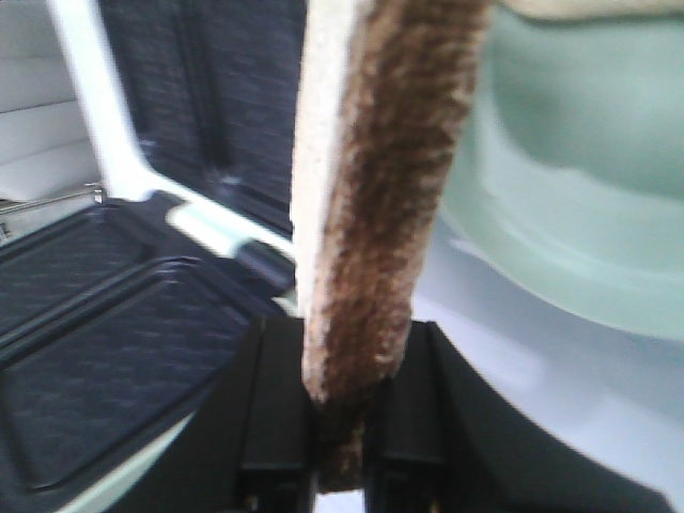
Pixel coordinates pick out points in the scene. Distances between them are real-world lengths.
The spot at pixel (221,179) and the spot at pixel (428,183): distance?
25.8 centimeters.
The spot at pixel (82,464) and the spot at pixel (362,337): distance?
16.3 centimeters.
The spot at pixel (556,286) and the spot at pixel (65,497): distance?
19.5 centimeters.
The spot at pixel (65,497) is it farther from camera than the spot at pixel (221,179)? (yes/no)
No.
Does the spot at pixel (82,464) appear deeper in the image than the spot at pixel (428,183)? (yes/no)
Yes.
